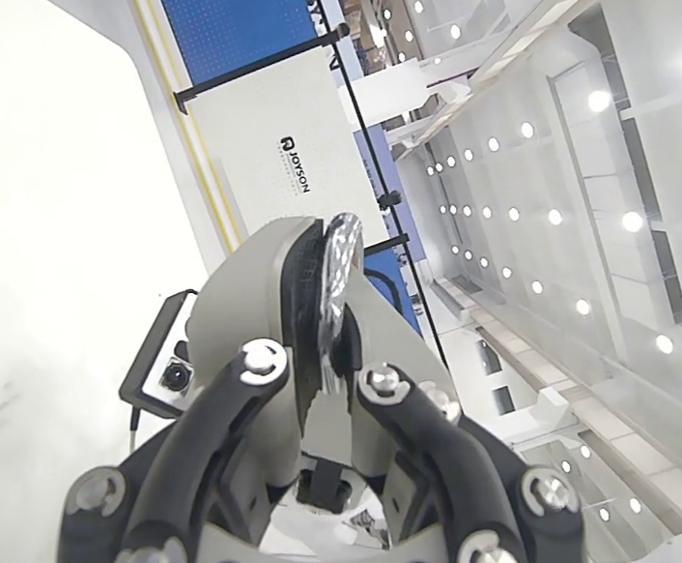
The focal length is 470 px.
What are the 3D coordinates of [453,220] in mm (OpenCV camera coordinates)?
(1616, -883, 6640)

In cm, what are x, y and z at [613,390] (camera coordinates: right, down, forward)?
(320.2, 127.5, 541.9)

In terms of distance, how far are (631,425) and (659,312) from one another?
1472mm

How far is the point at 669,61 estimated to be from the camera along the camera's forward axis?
3.524 m

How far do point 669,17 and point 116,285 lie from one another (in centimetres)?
450.6

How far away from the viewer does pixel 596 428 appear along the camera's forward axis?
5.292 m

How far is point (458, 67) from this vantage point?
17.095 feet

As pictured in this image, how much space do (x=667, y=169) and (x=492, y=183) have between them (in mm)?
2647

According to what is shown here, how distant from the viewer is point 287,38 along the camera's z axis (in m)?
2.914

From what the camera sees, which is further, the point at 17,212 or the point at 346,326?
the point at 17,212

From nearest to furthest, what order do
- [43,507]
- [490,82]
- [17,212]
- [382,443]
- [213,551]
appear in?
[213,551] < [382,443] < [43,507] < [17,212] < [490,82]

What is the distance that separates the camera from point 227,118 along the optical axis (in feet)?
9.894

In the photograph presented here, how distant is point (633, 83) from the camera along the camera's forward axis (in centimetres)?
391.4

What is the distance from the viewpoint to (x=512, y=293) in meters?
6.830

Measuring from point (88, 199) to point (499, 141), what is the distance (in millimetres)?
6256

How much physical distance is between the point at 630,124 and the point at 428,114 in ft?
8.457

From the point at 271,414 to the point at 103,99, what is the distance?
555 millimetres

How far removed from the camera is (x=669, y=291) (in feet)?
14.657

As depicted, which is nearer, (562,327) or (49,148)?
(49,148)

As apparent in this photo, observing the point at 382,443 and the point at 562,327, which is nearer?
the point at 382,443

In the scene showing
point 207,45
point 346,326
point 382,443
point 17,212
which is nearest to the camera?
point 382,443

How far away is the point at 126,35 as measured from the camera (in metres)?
2.500

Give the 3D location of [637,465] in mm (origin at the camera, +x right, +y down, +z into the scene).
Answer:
(3076, 1913, 4774)
